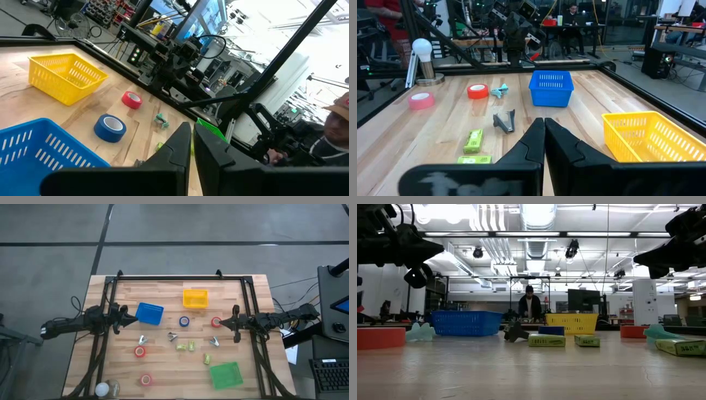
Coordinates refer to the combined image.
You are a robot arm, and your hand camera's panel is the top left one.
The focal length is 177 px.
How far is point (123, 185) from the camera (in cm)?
3.6
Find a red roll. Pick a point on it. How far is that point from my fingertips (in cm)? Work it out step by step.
Where the fingertips would meet: pixel (192, 130), depth ≈ 11.0 cm
Red roll: pixel (131, 99), depth ≈ 59.8 cm
Ahead = object depth − fingertip depth = 59.8 − 11.0 = 48.8 cm
Right of the fingertips ≈ -16.0 cm
Down from the fingertips ≈ -2.1 cm
Distance = √(ahead² + right² + down²) = √(48.8² + (-16.0)² + (-2.1)²) = 51.4 cm
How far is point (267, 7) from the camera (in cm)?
382.5
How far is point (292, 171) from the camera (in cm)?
3.5
